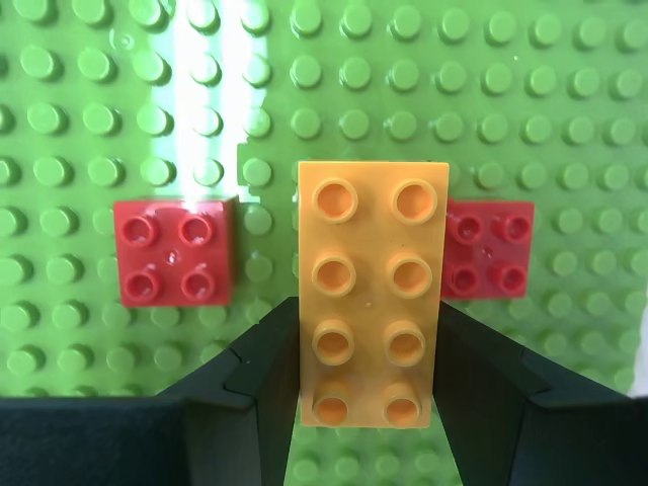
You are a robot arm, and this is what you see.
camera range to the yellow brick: 8.9 centimeters.
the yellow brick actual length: 6.3 centimeters.
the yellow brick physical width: 3.2 centimeters.
